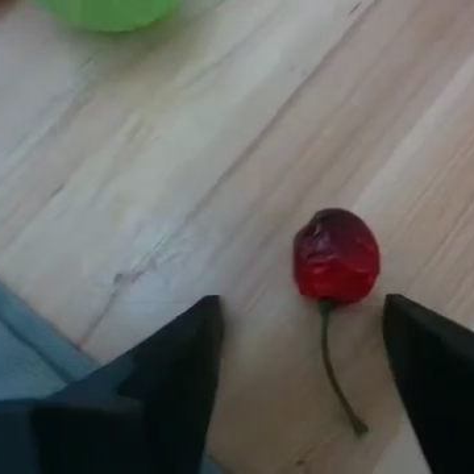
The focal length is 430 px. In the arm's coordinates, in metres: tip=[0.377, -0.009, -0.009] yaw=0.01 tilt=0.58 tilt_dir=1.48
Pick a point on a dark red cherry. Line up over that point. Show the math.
Dark red cherry: at (336, 257)
Where the gripper would land: (299, 316)
Gap right in the image ~ 0.007 m
Gap up in the image ~ 0.012 m
Image right, in the arm's axes = (cos(yaw), sin(yaw)) = (cos(0.01), sin(0.01)) = (1.000, 0.010)
Image up, in the arm's axes = (-sin(yaw), cos(yaw)) = (-0.010, 1.000)
Move = gap right * image right + gap up * image up = 0.007 * (1.000, 0.010) + 0.012 * (-0.010, 1.000) = (0.007, 0.012) m
Target = tip + move = (0.377, -0.009) + (0.007, 0.012) = (0.384, 0.003) m
Length of the move = sqrt(0.007**2 + 0.012**2) = 0.014 m
Lined up before the move (within 0.02 m)? 0.014 < 0.02, so yes
